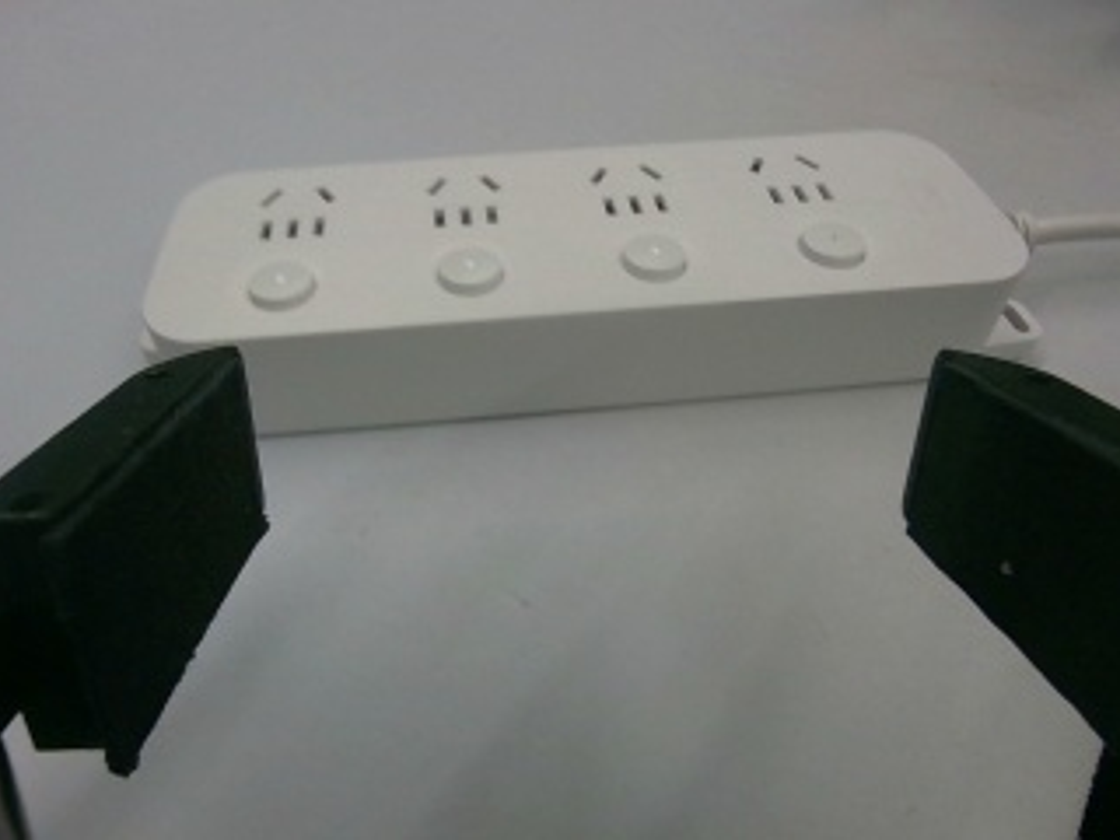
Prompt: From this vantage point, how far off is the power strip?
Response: About 17.3 centimetres.

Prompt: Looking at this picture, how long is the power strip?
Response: About 20.1 centimetres.

